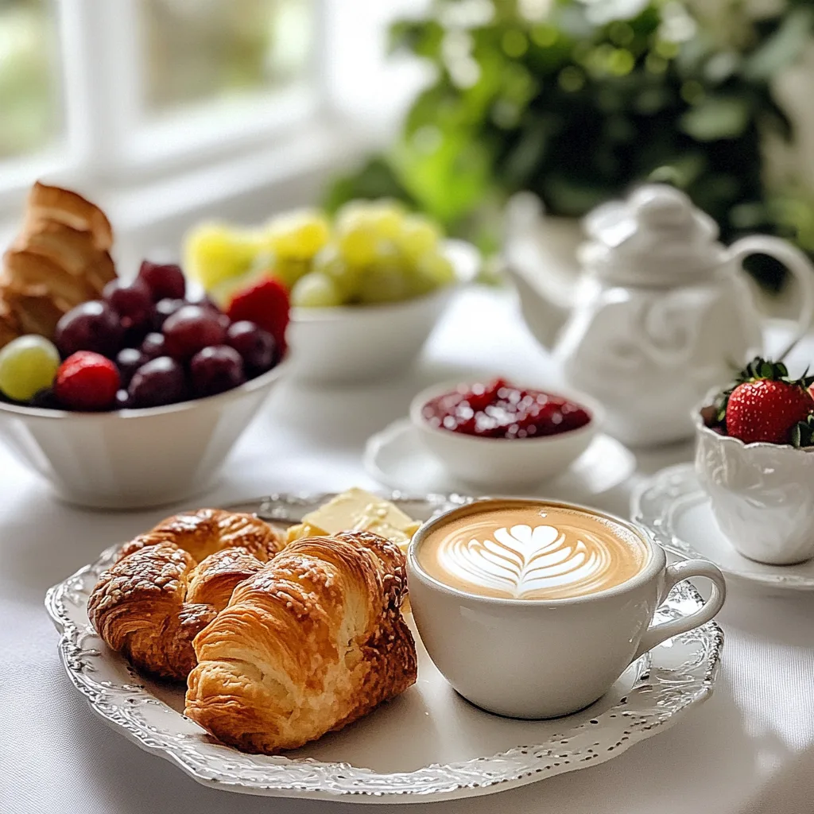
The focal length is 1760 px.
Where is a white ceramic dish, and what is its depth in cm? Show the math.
Location: (397, 730)
Edges: (75, 685), (695, 705)
Apparent span = sqrt((695 - 75)^2 + (705 - 685)^2) = 620 px
True span ≈ 24.6 cm
Distance = focal length * true span / apparent span = 1760 * 24.6 / 620 = 69.8 cm
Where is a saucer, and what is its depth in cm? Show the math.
Location: (432, 477)
Edges: (364, 460), (630, 474)
Apparent span = sqrt((630 - 364)^2 + (474 - 460)^2) = 266 px
True span ≈ 14.4 cm
Distance = focal length * true span / apparent span = 1760 * 14.4 / 266 = 95.3 cm
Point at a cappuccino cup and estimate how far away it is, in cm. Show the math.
Location: (541, 602)
Edges: (412, 602), (722, 604)
Apparent span = sqrt((722 - 412)^2 + (604 - 602)^2) = 310 px
True span ≈ 12.5 cm
Distance = focal length * true span / apparent span = 1760 * 12.5 / 310 = 71.0 cm
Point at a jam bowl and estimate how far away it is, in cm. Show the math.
Location: (503, 432)
Edges: (413, 425), (592, 436)
Apparent span = sqrt((592 - 413)^2 + (436 - 425)^2) = 179 px
True span ≈ 9.4 cm
Distance = focal length * true span / apparent span = 1760 * 9.4 / 179 = 92.4 cm
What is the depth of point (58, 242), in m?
0.981
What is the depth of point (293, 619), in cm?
68.7
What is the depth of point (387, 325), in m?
1.094
